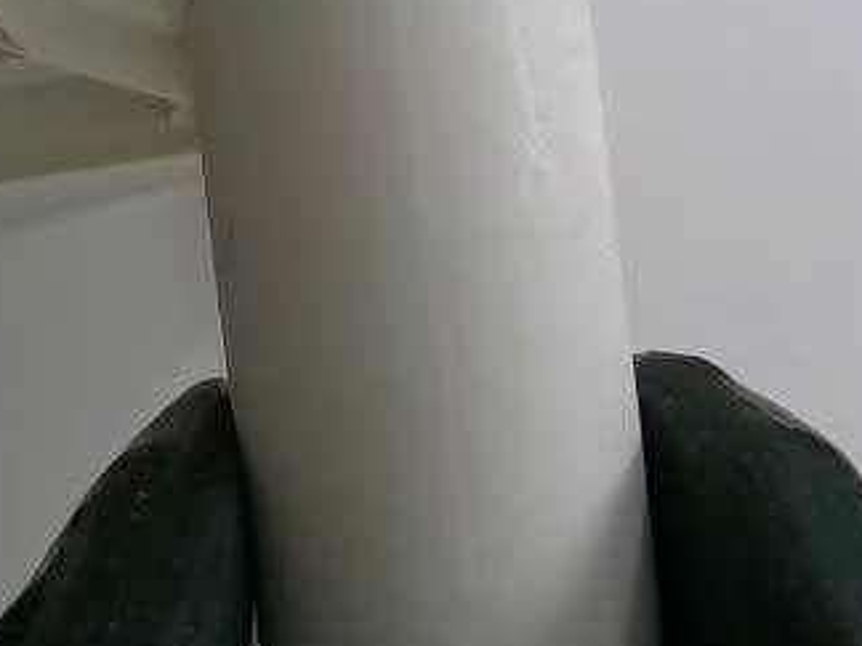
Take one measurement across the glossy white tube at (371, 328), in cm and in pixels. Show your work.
Real size ≈ 3.0 cm
Opposite edges: (227, 345), (621, 299)
Apparent size = √((621 - 227)² + (345 - 299)²) = 397 px
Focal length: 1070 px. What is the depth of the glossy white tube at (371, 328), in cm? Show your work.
Distance from the camera = focal length · real size / apparent size = 1070 · 3.0 / 397 = 8.1 cm
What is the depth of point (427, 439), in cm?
7.4
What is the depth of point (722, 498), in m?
0.07
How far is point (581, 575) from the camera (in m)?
0.07
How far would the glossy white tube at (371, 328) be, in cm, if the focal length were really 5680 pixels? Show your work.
Distance from the camera = focal length · real size / apparent size = 5680 · 3.0 / 397 = 42.9 cm
